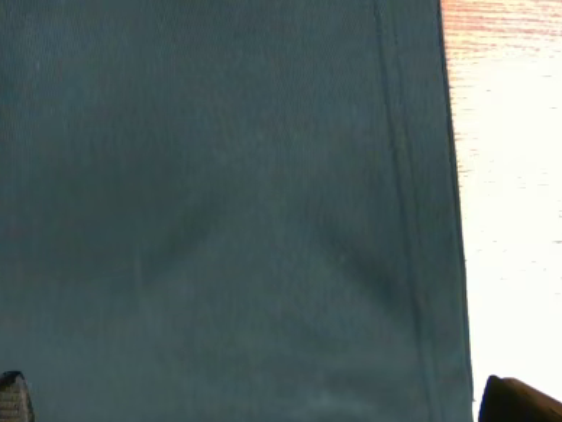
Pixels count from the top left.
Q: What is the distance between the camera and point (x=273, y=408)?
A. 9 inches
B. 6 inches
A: A
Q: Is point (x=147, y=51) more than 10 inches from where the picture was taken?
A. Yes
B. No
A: B
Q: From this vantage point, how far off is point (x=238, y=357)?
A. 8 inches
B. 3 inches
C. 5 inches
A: A
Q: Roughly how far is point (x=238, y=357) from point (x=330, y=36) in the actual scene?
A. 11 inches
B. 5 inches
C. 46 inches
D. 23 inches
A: B
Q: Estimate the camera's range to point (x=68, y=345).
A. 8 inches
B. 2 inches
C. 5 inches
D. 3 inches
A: A
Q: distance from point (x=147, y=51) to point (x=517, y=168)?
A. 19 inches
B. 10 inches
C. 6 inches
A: C
